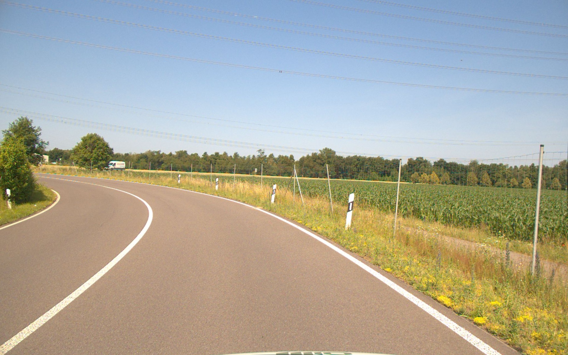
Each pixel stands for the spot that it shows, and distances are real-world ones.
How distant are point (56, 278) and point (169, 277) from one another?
1.75 metres

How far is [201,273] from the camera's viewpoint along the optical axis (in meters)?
7.51

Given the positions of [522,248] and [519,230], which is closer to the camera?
[522,248]

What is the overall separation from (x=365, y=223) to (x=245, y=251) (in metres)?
4.81

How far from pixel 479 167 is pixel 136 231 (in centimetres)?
910

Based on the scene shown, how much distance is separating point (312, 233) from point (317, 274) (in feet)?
16.0

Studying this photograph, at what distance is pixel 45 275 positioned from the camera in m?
7.57

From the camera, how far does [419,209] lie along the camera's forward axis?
937 inches

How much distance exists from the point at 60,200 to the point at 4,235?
15196 millimetres

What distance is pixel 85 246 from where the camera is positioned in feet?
34.4

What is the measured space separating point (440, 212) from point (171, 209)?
12.4m

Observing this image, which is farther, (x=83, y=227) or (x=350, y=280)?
(x=83, y=227)

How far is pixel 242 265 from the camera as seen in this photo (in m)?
8.13

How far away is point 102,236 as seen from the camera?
12200 millimetres

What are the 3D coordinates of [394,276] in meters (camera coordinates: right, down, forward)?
(1.59, 1.46, 7.18)

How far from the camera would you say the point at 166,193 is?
105 ft

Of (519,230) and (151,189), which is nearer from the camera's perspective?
(519,230)

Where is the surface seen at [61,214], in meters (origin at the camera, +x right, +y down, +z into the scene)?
(-9.02, 1.51, 18.98)

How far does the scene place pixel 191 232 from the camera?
1280 centimetres

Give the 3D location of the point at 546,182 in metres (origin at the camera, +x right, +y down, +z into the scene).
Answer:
(3.60, 0.11, 6.66)

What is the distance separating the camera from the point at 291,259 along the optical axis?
343 inches

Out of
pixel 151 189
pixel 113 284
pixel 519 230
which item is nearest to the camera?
pixel 113 284

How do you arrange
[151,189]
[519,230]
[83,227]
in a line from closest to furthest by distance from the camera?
[83,227], [519,230], [151,189]
